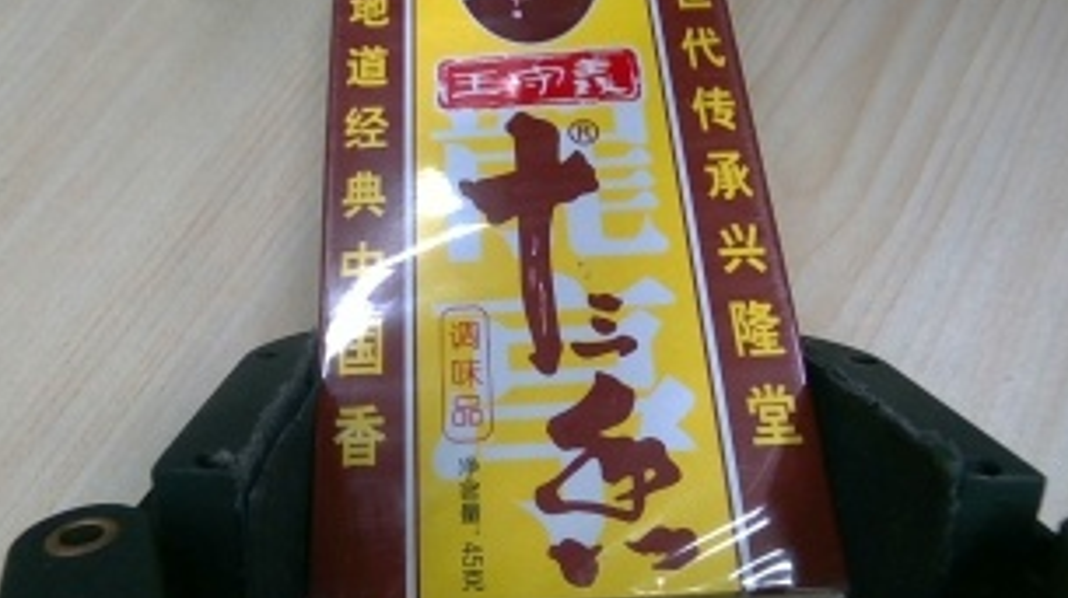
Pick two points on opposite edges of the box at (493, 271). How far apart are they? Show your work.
True size ≈ 5.2 cm
Endpoints: (323, 271), (782, 271)
Size in pixels = 782 - 323 = 459 px
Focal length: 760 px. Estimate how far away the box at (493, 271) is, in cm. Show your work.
Depth = focal length × true size / size in pixels = 760 × 5.2 / 459 = 8.6 cm
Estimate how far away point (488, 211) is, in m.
0.090
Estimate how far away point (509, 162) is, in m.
0.092
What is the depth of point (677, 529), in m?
0.076
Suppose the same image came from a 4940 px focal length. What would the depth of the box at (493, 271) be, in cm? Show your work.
Depth = focal length × true size / size in pixels = 4940 × 5.2 / 459 = 56.0 cm
